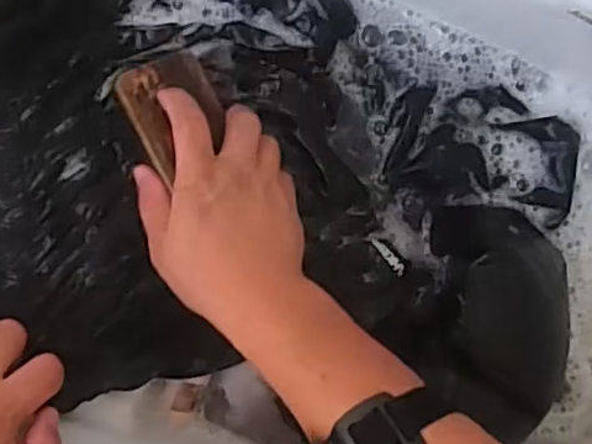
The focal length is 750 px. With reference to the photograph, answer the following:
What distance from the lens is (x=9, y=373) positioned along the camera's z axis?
431mm

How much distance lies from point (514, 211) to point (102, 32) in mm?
337

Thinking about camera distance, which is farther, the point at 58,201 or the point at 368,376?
the point at 58,201

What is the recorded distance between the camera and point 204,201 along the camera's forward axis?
0.453m

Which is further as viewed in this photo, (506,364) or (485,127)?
(485,127)

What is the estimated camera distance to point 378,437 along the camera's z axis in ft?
1.233

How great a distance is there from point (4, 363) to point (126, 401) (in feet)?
0.337

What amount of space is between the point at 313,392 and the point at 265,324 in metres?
0.047

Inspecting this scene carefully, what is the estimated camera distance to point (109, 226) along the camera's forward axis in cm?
50.2

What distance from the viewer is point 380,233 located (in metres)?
0.573

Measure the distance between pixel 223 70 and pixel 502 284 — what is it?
0.829 ft

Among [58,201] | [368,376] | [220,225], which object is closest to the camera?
[368,376]

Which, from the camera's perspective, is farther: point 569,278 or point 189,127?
point 569,278

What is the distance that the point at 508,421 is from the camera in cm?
51.4

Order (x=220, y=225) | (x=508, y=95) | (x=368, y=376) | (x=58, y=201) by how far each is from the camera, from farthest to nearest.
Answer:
(x=508, y=95) > (x=58, y=201) > (x=220, y=225) > (x=368, y=376)

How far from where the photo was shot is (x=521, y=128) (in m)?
0.577

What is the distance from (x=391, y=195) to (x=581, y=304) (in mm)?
169

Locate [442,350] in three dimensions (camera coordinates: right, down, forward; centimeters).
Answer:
(10.1, 8.9, 53.4)

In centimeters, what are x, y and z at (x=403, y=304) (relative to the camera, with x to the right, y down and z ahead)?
(7.7, 5.9, 55.1)

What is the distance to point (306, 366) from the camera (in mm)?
405

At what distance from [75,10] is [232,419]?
31.9 centimetres

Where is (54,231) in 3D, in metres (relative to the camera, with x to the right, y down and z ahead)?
(-0.164, 0.006, 0.500)

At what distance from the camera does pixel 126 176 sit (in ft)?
1.681
